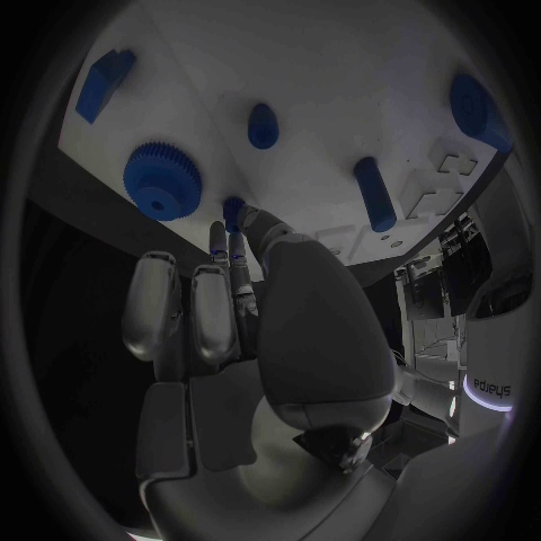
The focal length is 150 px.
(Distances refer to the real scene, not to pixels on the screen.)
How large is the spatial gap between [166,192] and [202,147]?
33 mm

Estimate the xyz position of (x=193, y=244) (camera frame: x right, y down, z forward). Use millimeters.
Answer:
(-102, -29, 194)

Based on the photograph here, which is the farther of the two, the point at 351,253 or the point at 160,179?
the point at 351,253

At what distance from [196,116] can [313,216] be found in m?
0.134

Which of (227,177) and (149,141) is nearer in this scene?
(149,141)

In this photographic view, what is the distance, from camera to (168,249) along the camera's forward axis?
20.6cm

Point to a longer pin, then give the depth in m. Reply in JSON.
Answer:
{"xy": [375, 193], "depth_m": 0.072}

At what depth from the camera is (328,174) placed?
0.297 ft

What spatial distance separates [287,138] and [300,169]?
0.88 inches

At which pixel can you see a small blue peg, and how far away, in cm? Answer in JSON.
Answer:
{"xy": [233, 209], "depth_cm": 12.3}

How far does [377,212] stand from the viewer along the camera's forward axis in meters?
0.071

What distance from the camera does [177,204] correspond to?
9.5 centimetres

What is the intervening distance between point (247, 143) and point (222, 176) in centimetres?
4.1

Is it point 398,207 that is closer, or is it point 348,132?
point 348,132

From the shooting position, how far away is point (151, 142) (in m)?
0.067

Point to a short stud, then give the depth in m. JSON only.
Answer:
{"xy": [262, 125], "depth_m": 0.050}

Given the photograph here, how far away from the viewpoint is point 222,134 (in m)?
0.064

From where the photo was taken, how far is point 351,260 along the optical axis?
0.275m

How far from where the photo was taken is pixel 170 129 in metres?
0.064

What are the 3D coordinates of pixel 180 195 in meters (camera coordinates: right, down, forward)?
(-0.062, -0.043, 0.094)
